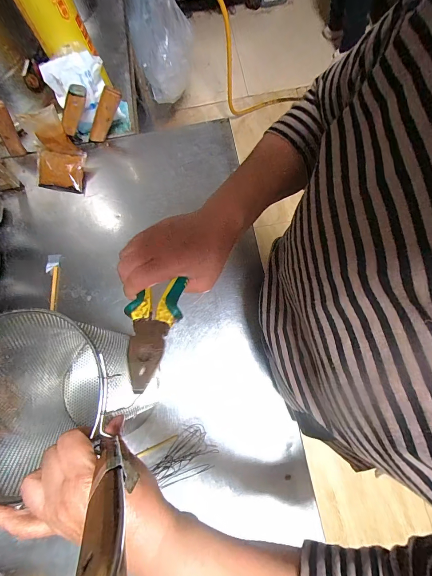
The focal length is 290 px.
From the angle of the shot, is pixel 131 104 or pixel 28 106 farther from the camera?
pixel 131 104

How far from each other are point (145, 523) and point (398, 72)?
0.364 metres

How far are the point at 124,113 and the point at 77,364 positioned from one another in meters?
0.523

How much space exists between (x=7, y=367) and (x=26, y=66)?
0.560 m

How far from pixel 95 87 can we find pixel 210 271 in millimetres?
479

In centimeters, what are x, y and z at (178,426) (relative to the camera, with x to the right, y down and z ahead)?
(-5.8, 21.5, 44.7)

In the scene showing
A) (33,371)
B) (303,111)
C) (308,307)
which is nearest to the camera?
(308,307)

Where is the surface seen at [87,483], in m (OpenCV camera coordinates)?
(-0.095, 0.145, 0.213)

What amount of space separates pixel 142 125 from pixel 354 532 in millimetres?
1913

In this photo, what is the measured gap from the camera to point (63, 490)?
0.214 m

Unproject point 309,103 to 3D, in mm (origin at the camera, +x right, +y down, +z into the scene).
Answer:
(105, -207, 322)

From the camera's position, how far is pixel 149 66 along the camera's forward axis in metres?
1.130

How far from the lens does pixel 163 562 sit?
20.9cm

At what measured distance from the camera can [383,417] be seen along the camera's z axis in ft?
0.621

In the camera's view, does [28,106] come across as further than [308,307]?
Yes

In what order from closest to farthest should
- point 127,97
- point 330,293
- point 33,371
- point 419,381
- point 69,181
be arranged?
point 419,381 < point 330,293 < point 33,371 < point 69,181 < point 127,97

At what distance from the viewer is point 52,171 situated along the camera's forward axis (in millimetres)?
564

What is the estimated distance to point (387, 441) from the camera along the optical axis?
189mm

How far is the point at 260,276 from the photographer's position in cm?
49.3

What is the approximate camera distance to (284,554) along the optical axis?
22.9cm

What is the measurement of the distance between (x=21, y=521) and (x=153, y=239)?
10.24 inches

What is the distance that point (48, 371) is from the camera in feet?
1.545

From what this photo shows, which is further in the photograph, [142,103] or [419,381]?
[142,103]
